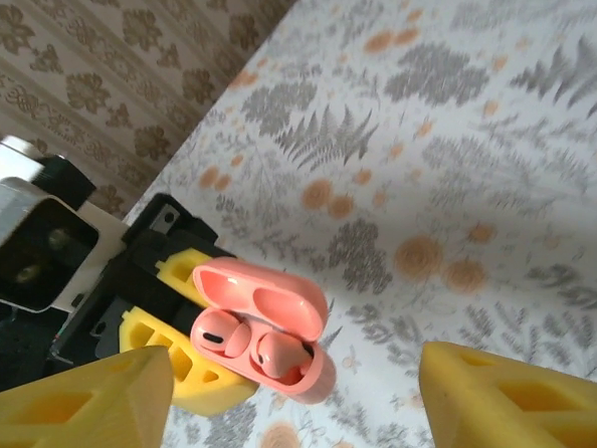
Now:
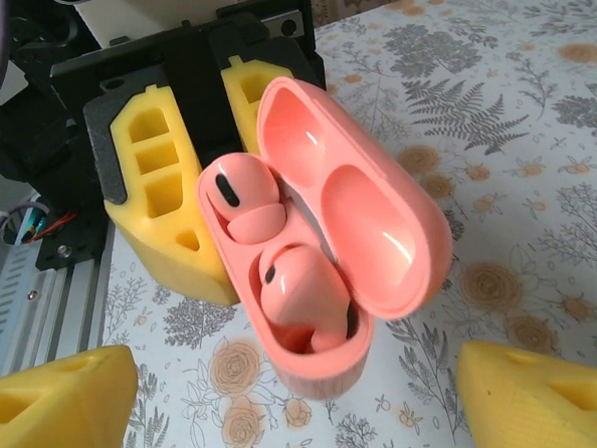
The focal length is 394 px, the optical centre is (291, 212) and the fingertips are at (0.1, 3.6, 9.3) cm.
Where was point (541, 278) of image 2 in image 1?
[446, 228]
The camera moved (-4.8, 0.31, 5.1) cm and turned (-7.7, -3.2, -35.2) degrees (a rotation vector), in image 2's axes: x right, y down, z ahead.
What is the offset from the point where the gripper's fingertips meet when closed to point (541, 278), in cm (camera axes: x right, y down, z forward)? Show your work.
In image 1: (446, 228)
Lens distortion: small
Corrected for the turn = (446, 228) rotated by (7.7, 3.2, 35.2) degrees = (446, 272)
Disparity in x = 446 - 541 = -95 px
Pixels from centre = 446 - 291 = 155 px
Depth = (focal length * move right - pixels from centre * move ahead) / disparity = (394 * (-4.8) - 155 * 5.1) / (-95) = (-1891.2 - 790.5) / (-95) = -2681.7 / (-95) = 28.2 cm
Right of the camera: about 18.1 cm
Down from the camera: about 4.8 cm
From the fingertips = (right, down, depth) - fingertips = (18.1, 4.8, 28.2) - (0.1, 3.6, 9.3) = (18.0, 1.2, 18.9) cm
Between the fingers? no
